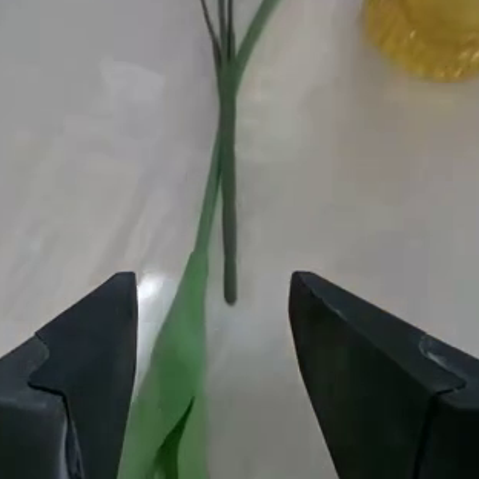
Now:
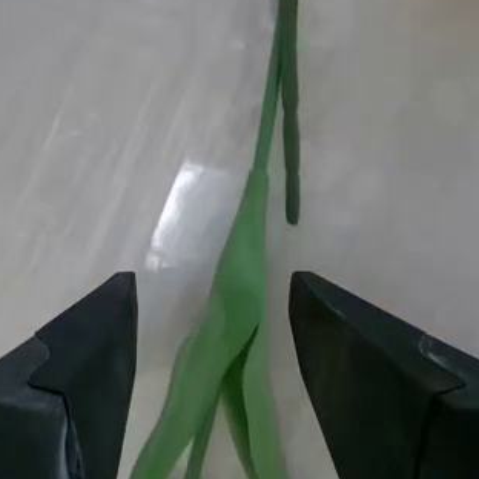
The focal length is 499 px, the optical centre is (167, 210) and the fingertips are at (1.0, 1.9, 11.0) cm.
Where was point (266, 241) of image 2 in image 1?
[205, 319]
